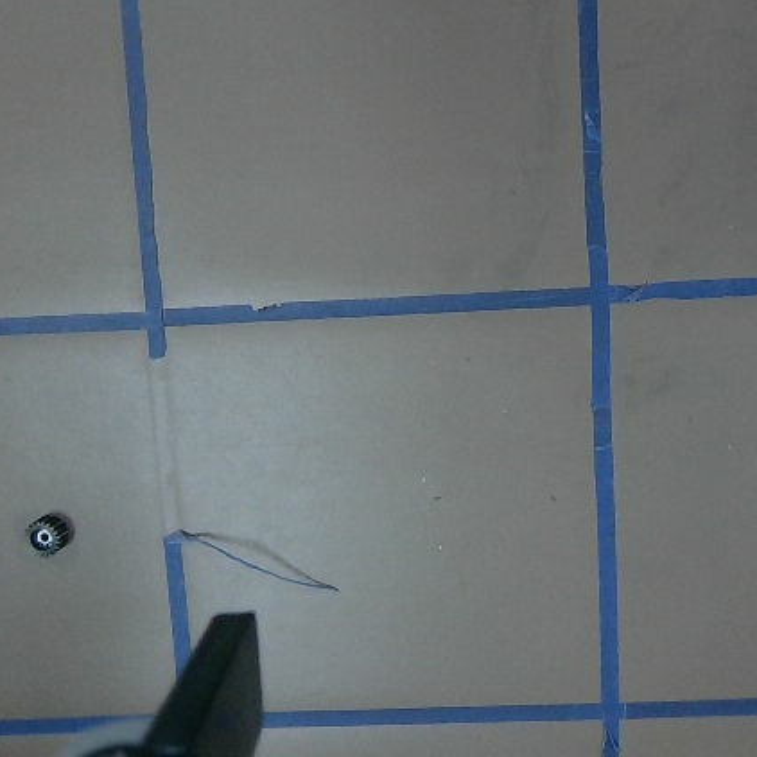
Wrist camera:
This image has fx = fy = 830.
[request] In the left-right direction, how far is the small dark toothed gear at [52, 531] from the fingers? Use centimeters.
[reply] 23.6 centimeters left
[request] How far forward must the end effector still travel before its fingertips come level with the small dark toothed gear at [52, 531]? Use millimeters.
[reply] roughly 304 millimeters
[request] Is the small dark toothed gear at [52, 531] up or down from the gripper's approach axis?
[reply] down
